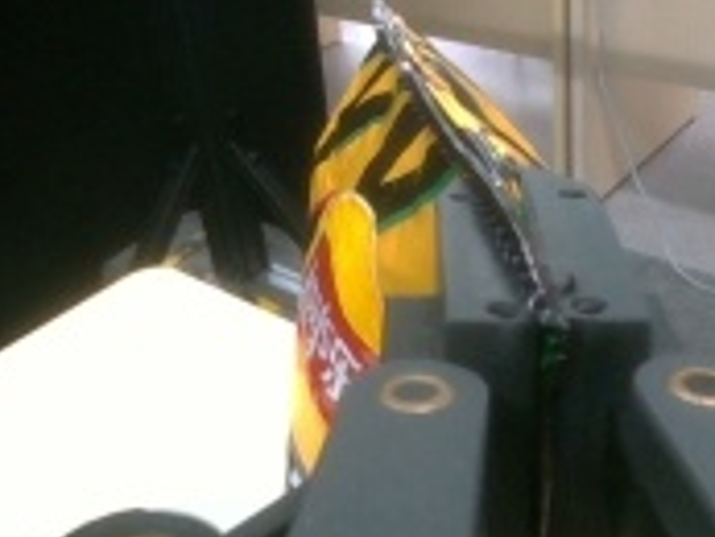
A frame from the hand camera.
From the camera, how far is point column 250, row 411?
Approx. 51 cm
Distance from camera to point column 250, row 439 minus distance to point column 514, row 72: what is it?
Approx. -198 cm
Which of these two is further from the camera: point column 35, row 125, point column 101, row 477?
Point column 35, row 125
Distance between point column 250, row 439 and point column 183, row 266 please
Approx. 120 cm
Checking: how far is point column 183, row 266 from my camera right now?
Approx. 167 cm
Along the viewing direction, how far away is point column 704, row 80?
Approx. 150 cm
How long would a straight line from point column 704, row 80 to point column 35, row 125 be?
Approx. 110 cm
